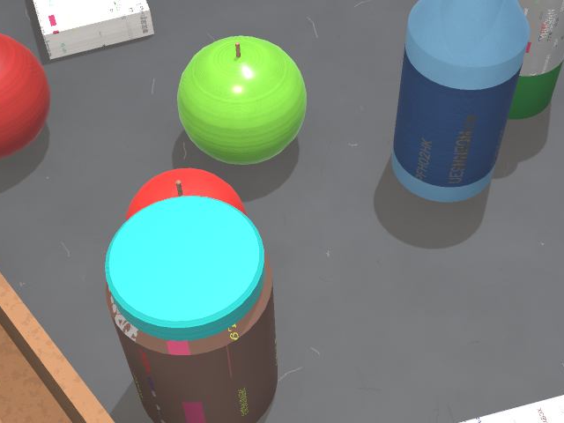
how far between the jar at (x=195, y=311) and pixel (x=411, y=70)
[A] 0.118 m
[B] 0.338 m
[C] 0.573 m
[D] 0.199 m
Answer:
D
how far away is the jar at (x=195, y=311) from the camera in this shot
[A] 0.358 m
[B] 0.171 m
Answer:
A
Along the viewing direction, how far away is pixel (x=40, y=415)?
[A] 0.226 m
[B] 0.458 m
Answer:
B
Estimate depth: pixel (x=38, y=191).
[A] 0.553 m
[B] 0.366 m
[C] 0.835 m
Answer:
A
Which object has the greater depth, pixel (x=411, y=70) or pixel (x=358, y=71)?
[A] pixel (x=358, y=71)
[B] pixel (x=411, y=70)
Answer:
A
How much distance lies between pixel (x=333, y=327) and pixel (x=38, y=191), point to point?
[A] 0.208 m
[B] 0.434 m
Answer:
A
Would you say pixel (x=333, y=327) lies more than 0.3 m from where the camera is?
[A] Yes
[B] No
Answer:
A
Please tell me the depth of pixel (x=451, y=73) as seen from the camera.
[A] 0.651 m
[B] 0.319 m
[C] 0.456 m
Answer:
C
